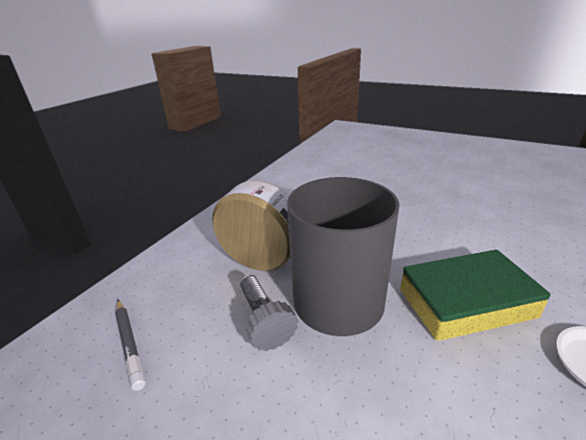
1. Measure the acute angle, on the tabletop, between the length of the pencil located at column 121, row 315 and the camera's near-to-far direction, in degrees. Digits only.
29
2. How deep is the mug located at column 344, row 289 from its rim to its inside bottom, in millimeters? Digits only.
95
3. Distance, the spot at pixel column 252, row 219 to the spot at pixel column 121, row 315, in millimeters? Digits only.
135
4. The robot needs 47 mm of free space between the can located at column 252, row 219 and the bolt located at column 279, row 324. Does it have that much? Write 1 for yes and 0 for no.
0
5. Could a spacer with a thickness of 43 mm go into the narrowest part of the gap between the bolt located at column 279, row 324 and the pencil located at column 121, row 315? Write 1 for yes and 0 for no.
1
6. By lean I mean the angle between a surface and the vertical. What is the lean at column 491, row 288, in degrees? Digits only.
90
